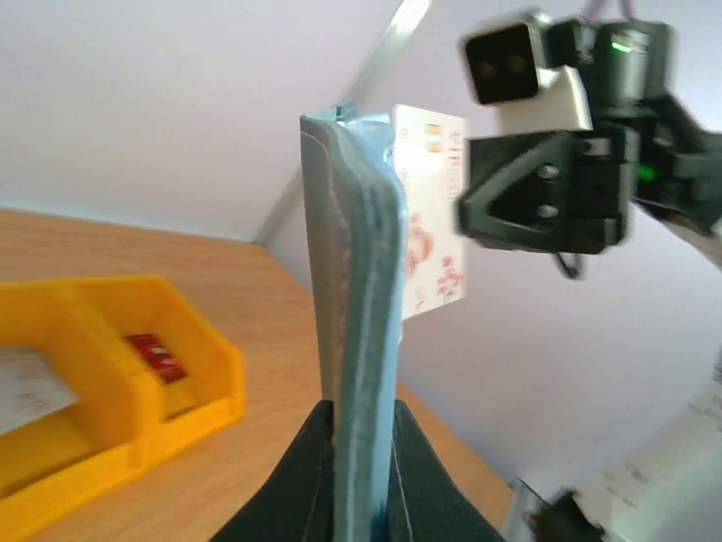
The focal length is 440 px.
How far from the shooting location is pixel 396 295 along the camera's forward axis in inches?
2.77

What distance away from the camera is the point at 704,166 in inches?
11.26

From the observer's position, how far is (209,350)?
462 mm

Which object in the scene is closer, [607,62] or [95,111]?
[607,62]

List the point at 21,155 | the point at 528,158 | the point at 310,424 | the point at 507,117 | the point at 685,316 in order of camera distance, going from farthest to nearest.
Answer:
the point at 685,316 → the point at 21,155 → the point at 507,117 → the point at 528,158 → the point at 310,424

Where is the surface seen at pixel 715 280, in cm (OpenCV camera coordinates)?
(54.8, 2.0, 66.8)

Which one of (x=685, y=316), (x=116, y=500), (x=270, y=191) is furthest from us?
(x=270, y=191)

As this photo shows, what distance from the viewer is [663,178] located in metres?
0.296

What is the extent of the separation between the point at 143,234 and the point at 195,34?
31.7 cm

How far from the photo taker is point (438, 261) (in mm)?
196

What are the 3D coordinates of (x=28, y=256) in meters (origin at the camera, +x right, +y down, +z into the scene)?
(-0.385, -0.013, 0.512)

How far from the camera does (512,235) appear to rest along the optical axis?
22.4 centimetres

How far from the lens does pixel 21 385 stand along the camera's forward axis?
1.110ft

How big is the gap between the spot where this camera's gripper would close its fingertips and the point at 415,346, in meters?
0.784

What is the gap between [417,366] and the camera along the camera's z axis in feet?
2.811

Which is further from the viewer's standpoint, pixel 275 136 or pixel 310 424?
pixel 275 136

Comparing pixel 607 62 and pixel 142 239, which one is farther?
pixel 142 239

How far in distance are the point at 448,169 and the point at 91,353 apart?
0.321 metres

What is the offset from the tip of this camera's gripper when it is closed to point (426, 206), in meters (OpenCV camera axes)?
(0.029, -0.060, 0.092)

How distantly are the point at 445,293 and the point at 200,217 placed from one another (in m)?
0.755

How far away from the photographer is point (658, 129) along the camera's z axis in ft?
0.980

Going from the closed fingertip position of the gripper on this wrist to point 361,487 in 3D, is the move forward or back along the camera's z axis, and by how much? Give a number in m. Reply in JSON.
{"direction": "back", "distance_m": 0.027}

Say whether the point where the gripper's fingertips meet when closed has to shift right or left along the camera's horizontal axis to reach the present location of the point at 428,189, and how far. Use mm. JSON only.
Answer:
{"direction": "right", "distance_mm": 29}

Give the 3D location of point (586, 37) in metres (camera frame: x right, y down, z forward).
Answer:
(0.125, -0.125, 0.239)

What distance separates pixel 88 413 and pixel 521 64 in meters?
0.402

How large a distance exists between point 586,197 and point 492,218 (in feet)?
0.223

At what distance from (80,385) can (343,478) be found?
14.72 inches
